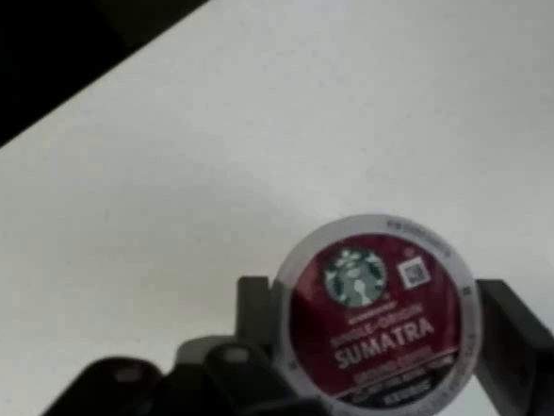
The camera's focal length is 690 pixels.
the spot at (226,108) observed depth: 21.7 cm
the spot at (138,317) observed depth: 21.2 cm
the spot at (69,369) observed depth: 21.0 cm
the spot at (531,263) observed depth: 21.6 cm
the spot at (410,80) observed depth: 21.9 cm
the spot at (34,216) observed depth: 21.3 cm
